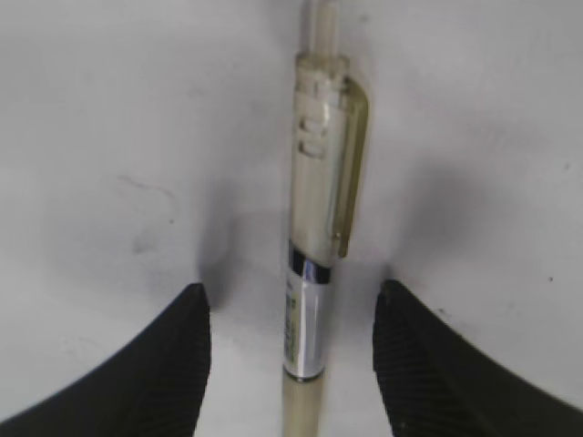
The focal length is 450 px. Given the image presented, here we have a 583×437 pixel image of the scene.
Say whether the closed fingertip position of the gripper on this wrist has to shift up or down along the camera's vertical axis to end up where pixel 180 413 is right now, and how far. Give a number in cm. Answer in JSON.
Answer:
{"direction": "down", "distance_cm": 1.8}

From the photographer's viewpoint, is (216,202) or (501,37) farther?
(216,202)

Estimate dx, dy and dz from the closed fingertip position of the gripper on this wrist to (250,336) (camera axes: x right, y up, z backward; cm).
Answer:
(-1.1, -1.4, -0.8)

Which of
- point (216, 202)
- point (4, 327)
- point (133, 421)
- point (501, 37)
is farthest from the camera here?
point (4, 327)

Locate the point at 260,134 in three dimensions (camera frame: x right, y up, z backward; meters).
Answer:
(-0.007, 0.015, -0.100)

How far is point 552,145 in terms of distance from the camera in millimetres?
98

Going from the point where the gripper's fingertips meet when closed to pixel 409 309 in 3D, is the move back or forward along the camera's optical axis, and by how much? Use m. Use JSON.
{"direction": "back", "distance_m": 0.022}

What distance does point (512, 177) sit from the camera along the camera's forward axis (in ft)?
0.336

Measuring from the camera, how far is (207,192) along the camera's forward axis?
0.353 ft

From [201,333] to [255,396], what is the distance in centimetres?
4.5

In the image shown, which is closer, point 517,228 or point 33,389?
point 517,228

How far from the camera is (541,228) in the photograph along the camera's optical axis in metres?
0.108

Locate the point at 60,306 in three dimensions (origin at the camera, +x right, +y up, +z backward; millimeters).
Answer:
(-66, -30, -127)

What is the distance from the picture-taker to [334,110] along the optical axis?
3.60 inches

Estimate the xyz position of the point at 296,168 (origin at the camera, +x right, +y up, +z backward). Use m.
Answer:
(0.001, 0.007, -0.097)

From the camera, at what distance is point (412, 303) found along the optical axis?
0.336ft

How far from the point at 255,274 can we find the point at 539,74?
0.080 meters

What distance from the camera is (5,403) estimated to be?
149 mm

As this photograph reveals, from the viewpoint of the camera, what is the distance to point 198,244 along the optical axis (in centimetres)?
11.5

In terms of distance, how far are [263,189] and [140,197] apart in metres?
0.030

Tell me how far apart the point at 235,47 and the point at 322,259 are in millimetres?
50

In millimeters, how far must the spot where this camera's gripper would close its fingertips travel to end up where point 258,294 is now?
8

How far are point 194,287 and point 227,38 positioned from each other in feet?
0.197

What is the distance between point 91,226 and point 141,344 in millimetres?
41

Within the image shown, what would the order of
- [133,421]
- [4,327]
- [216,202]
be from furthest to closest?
[4,327], [216,202], [133,421]

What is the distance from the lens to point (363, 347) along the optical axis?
130 mm
